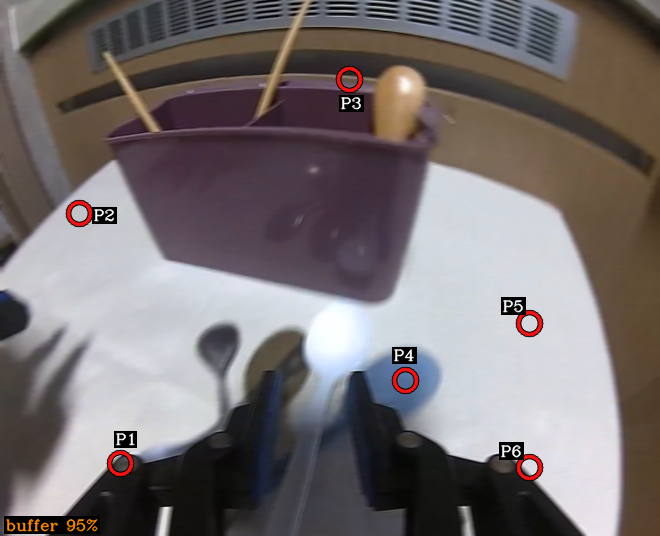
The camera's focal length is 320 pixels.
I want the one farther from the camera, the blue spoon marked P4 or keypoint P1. The blue spoon marked P4.
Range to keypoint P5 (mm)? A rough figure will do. 178 millimetres.
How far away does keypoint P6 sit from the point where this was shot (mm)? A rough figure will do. 113 millimetres.
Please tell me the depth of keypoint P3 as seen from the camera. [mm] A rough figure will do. 279 millimetres.
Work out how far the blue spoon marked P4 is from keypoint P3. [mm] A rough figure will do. 282 millimetres.
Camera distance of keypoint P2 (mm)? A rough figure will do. 275 millimetres.
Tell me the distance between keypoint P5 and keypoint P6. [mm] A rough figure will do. 96 millimetres.
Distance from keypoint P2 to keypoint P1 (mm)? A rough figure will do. 341 millimetres.
